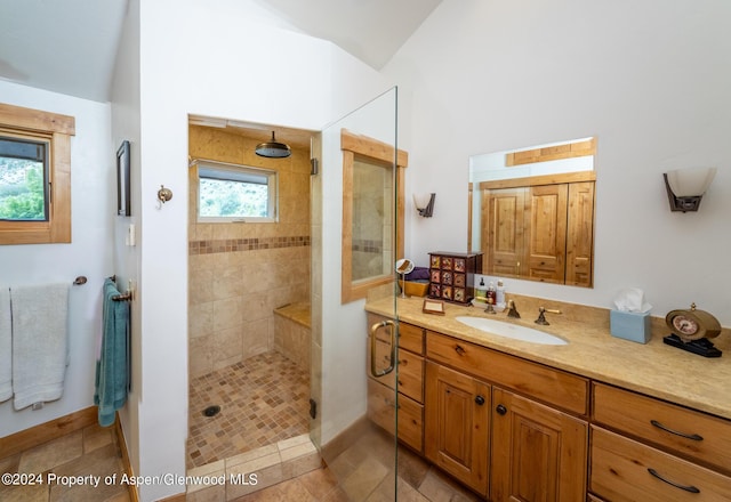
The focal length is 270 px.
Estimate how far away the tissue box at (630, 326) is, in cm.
125.9
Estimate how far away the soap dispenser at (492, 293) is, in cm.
175.8
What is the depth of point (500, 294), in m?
1.75
